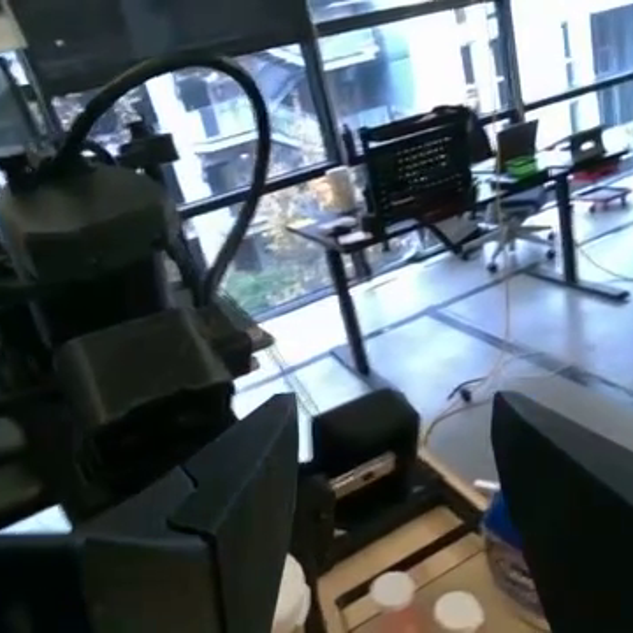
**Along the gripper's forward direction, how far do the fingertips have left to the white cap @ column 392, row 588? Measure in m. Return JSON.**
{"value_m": 0.183}

